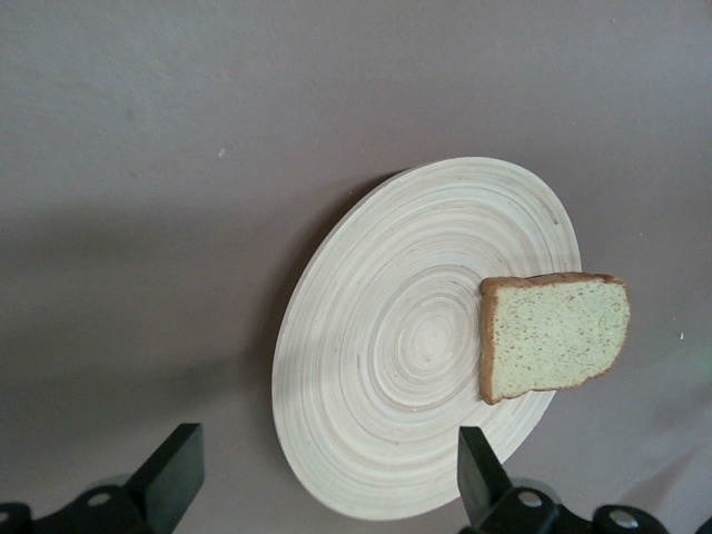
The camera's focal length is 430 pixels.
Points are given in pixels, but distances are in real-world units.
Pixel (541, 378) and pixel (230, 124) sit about 33 centimeters from each other.
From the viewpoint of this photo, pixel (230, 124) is 26 centimeters away.
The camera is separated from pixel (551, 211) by 35 centimeters.
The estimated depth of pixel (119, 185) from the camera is 24 centimeters.
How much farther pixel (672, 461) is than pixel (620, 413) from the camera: 12 centimeters.
